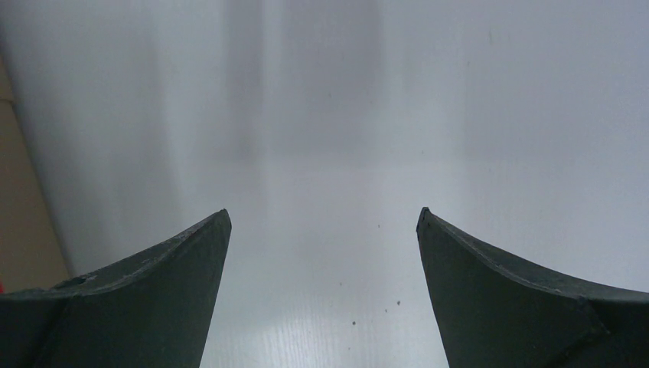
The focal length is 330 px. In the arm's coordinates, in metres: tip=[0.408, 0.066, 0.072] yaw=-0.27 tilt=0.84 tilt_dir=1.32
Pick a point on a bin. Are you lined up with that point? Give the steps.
Bin: at (23, 222)
Spot straight below the gripper: (327, 206)
Gap right in the image: about -0.164 m
Gap up in the image: about -0.005 m
Image right, in the arm's axes = (cos(yaw), sin(yaw)) = (cos(-0.27), sin(-0.27)) = (0.964, -0.267)
Image up, in the arm's axes = (-sin(yaw), cos(yaw)) = (0.267, 0.964)
Move = gap right * image right + gap up * image up = -0.164 * (0.964, -0.267) + (-0.005) * (0.267, 0.964) = (-0.159, 0.039) m
Goal = tip + move = (0.408, 0.066) + (-0.159, 0.039) = (0.249, 0.105) m
Length of the move = sqrt((-0.159)^2 + 0.039^2) = 0.164 m
Lined up (within 0.02 m)? 0.164 >= 0.02, so no
